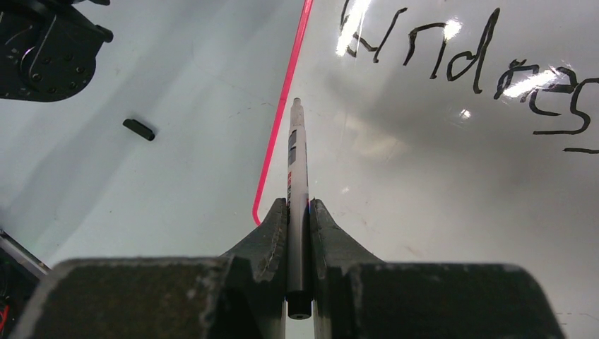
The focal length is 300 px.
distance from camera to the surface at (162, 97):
40.2cm.
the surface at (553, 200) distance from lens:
22.4cm.
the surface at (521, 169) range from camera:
22.0cm.
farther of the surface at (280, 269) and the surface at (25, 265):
The surface at (25, 265).
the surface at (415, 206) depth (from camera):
26.2cm.
